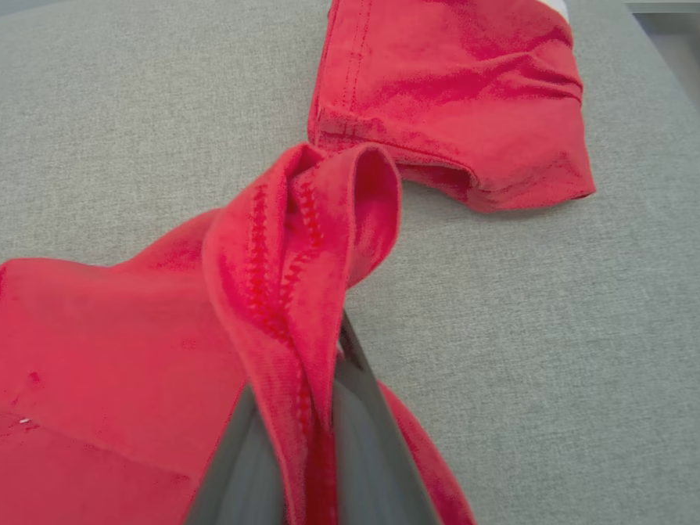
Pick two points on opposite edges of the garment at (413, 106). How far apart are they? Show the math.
Actual size ≈ 14.7 cm
Endpoints: (311, 106), (580, 106)
Size in pixels = 580 - 311 = 269 px
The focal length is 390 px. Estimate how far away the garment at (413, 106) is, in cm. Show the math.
Distance = focal length * actual size / size in pixels = 390 * 14.7 / 269 = 21.3 cm
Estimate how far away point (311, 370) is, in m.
0.077
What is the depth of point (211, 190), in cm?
23.5
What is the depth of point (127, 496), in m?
0.178
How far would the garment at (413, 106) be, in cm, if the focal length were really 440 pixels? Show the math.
Distance = focal length * actual size / size in pixels = 440 * 14.7 / 269 = 24.0 cm
